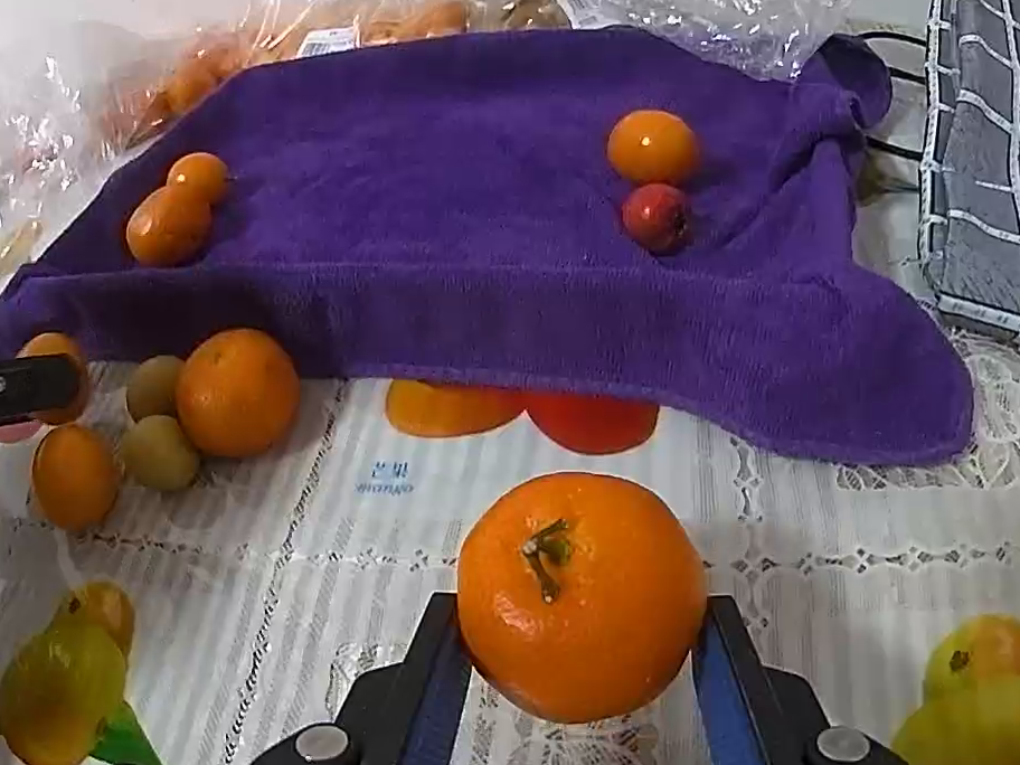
The large orange at (577, 574) is roughly 3.9 cm across.
Between the small red fruit at (658, 215) and the purple towel, the one more in the foreground is the small red fruit.
The distance separating the small red fruit at (658, 215) and the purple towel at (415, 215) is roughly 10.3 cm.
